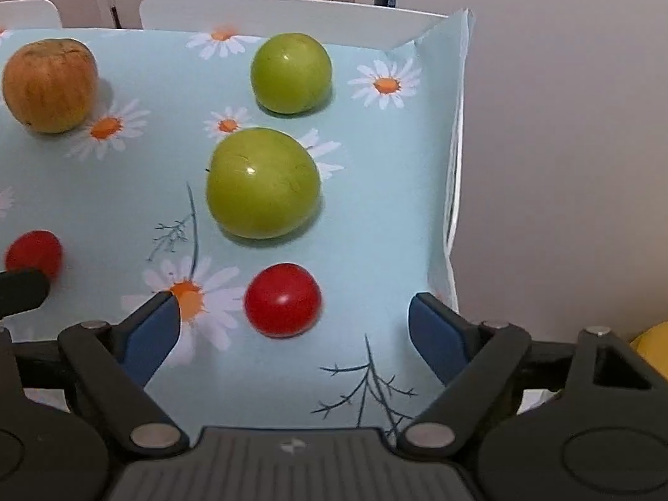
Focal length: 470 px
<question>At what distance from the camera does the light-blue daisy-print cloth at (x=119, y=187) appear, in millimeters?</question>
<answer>277 mm.</answer>
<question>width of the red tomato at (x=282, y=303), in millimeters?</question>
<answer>34 mm.</answer>
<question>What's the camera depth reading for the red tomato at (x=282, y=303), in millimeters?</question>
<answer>195 mm.</answer>
